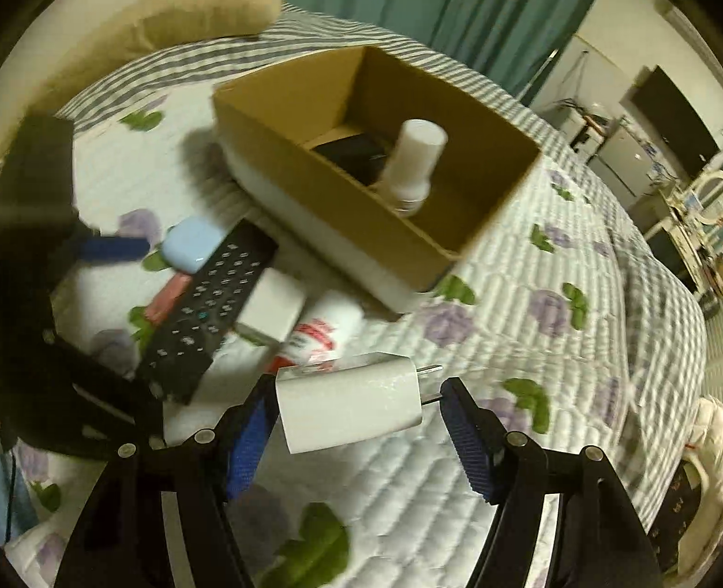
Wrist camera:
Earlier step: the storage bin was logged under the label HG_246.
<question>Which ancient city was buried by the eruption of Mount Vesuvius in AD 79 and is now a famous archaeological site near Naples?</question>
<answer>Pompeii</answer>
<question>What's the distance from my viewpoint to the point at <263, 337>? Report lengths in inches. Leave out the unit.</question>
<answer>7.9</answer>
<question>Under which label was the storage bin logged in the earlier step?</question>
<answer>The storage bin was logged under the label HG_246.</answer>
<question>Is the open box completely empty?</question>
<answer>No, there are items inside the box.</answer>
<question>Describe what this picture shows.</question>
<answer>A black gripper holds a white plug above a floral quilt, where an open box stands near a black remote and several other small items.</answer>
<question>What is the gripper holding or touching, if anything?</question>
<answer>The gripper is holding a white plug-in adapter with two metal prongs.</answer>
